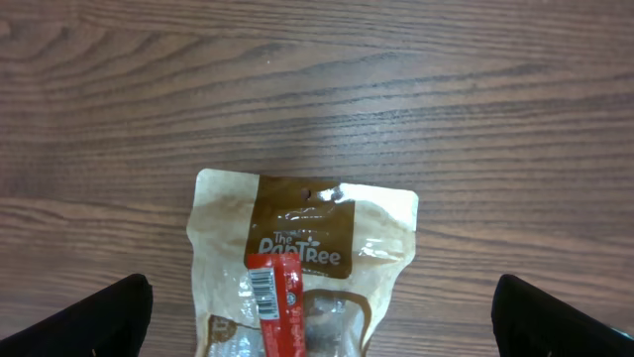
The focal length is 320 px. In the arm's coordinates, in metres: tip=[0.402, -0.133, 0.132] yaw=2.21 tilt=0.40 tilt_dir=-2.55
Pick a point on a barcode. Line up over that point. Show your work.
Barcode: at (263, 278)
Going straight down, the gripper lands at: (312, 217)
Error right in the picture ≈ -0.031 m
Error up in the picture ≈ -0.035 m
Picture right, in the arm's axes = (cos(yaw), sin(yaw)) = (cos(2.21), sin(2.21)) = (-0.597, 0.803)
Picture up, in the arm's axes = (-sin(yaw), cos(yaw)) = (-0.803, -0.597)
Move = error right × picture right + error up × picture up = -0.031 × (-0.597, 0.803) + (-0.035) × (-0.803, -0.597) = (0.047, -0.004) m
New position = tip + move = (0.402, -0.133) + (0.047, -0.004) = (0.449, -0.137) m
Length of the move = √(0.047² + (-0.004)²) = 0.047 m
Lined up before the move (within 0.02 m)? 0.047 ≥ 0.02, so no
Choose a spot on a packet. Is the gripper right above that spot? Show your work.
Packet: at (340, 223)
Going straight down, the gripper lands at: (312, 217)
Error right in the picture ≈ 0.018 m
Error up in the picture ≈ -0.004 m
Picture right, in the arm's axes = (cos(yaw), sin(yaw)) = (cos(2.21), sin(2.21)) = (-0.597, 0.803)
Picture up, in the arm's axes = (-sin(yaw), cos(yaw)) = (-0.803, -0.597)
Move = error right × picture right + error up × picture up = 0.018 × (-0.597, 0.803) + (-0.004) × (-0.803, -0.597) = (-0.008, 0.017) m
New position = tip + move = (0.402, -0.133) + (-0.008, 0.017) = (0.394, -0.116) m
Length of the move = √((-0.008)² + 0.017²) = 0.019 m
Lined up (within 0.02 m)? 0.019 < 0.02, so yes
